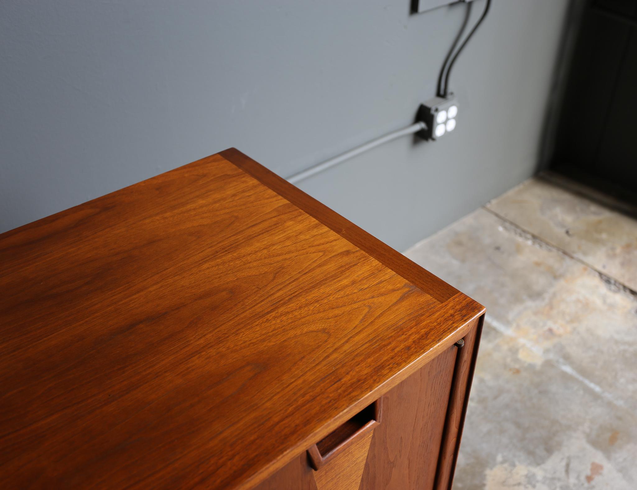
Can you measure pixel (368, 282) to the recessed wooden door pull near (345, 434) in inches? Leave out the unit.
=> 8
what is distance of the recessed wooden door pull near (345, 434) to the camera
Use inches. Leave out the unit.
=> 40
Estimate the camera's range to pixel (203, 398). Use inches. Leave out the unit.
=> 37
How far back from the lens is pixel (251, 325) in inches? Leave out the unit.
=> 40
Along the viewing direction, how far away is pixel (368, 282) in inches? Leave out the unit.
=> 42
Where along the depth axis is pixel (35, 282), counting from the camera in inches? Leave out the unit.
=> 43
